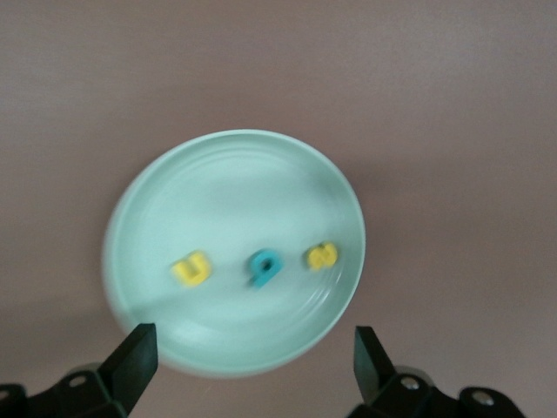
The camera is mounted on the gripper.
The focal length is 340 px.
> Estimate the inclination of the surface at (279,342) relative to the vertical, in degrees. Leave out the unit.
59
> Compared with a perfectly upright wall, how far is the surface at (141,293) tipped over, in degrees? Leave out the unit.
42
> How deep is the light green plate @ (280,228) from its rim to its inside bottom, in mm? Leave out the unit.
22
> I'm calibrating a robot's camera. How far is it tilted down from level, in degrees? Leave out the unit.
71
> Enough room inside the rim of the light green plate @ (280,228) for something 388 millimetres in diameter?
no
